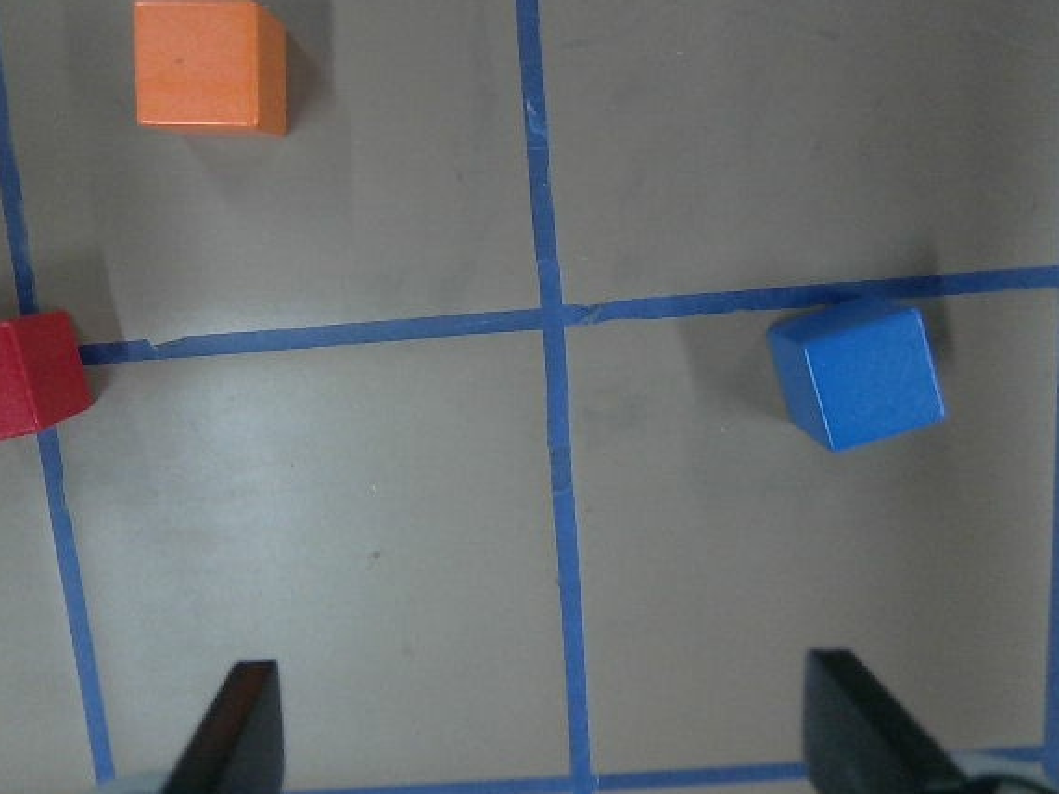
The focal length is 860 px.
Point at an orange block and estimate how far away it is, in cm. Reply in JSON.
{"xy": [212, 56], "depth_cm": 33.4}
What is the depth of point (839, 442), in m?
0.353
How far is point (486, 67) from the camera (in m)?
0.378
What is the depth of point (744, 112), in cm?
37.9
